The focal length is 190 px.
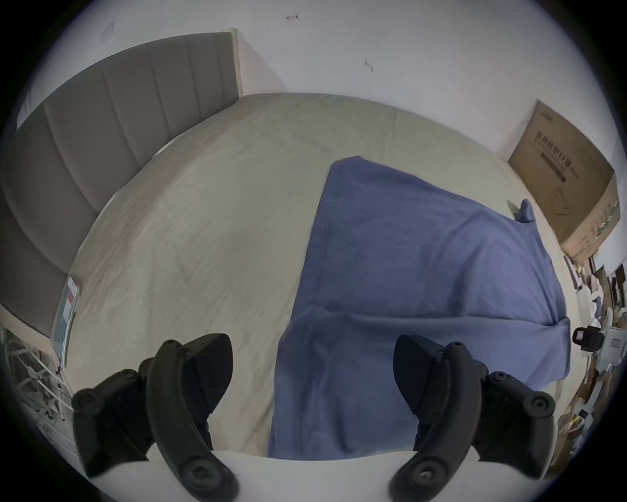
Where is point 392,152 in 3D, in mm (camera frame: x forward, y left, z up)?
(327, -163, 206)

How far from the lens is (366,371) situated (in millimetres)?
127

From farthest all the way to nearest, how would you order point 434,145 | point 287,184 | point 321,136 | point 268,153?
point 434,145 > point 321,136 > point 268,153 > point 287,184

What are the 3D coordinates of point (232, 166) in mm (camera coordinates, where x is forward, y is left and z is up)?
(274, 138, 145)

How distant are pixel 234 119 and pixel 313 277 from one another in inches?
21.07

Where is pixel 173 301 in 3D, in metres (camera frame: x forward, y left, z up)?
(0.153, 0.146, -0.052)

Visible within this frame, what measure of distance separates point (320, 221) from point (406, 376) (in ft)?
0.58

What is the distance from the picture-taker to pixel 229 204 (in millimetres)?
225

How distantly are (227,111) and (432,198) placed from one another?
26.82 inches

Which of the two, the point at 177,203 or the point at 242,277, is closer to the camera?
the point at 242,277

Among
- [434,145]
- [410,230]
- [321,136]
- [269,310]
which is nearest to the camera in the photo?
[269,310]

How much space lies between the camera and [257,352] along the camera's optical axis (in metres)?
0.14

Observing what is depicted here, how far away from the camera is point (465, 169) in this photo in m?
0.34

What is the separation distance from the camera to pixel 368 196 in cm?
24.4

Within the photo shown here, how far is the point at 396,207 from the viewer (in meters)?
0.24

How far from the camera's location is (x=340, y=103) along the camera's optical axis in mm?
527

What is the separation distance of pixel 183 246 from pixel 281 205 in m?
0.13

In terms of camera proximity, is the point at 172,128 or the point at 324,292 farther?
the point at 172,128

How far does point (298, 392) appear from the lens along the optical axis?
119 millimetres

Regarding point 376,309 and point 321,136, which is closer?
point 376,309

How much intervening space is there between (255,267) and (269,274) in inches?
0.66

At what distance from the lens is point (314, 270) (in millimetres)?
182

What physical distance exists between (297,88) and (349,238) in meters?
0.85
